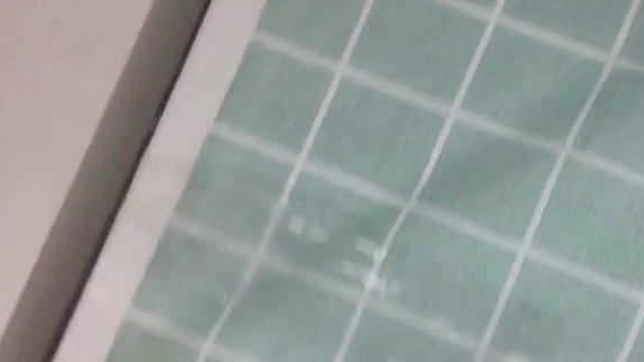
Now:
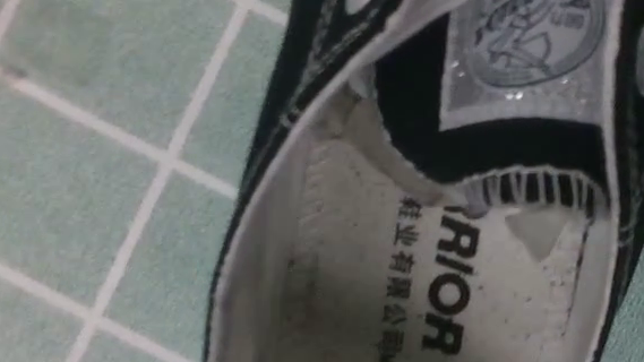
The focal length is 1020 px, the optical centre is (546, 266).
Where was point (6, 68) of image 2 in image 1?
[498, 351]
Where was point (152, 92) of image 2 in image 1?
[591, 361]
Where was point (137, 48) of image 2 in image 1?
[580, 334]
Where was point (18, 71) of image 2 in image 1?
[506, 353]
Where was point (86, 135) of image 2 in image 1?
out of view
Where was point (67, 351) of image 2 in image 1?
out of view
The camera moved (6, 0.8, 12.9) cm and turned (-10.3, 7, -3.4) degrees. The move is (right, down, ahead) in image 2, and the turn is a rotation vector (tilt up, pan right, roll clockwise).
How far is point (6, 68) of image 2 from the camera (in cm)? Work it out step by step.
Match in image 1: (498, 351)
Lens distortion: small
Corrected for the turn = (498, 351) rotated by (10.3, -7, 3.4) degrees = (372, 160)
Parallax in x = 372 - 6 = 366 px
Pixels from centre = 372 - 546 = -174 px
Depth = (focal length * move right - pixels from centre * move ahead) / parallax = (1020 * 6 - (-174) * 12.9) / 366 = (6120 - (-2244.6)) / 366 = 8364.6 / 366 = 22.9 cm
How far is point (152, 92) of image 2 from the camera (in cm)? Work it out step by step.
Match in image 1: (591, 361)
Lens distortion: small
Corrected for the turn = (591, 361) rotated by (10.3, -7, 3.4) degrees = (466, 176)
Parallax in x = 466 - 152 = 314 px
Pixels from centre = 466 - 546 = -80 px
Depth = (focal length * move right - pixels from centre * move ahead) / parallax = (1020 * 6 - (-80) * 12.9) / 314 = (6120 - (-1032)) / 314 = 7152 / 314 = 22.8 cm
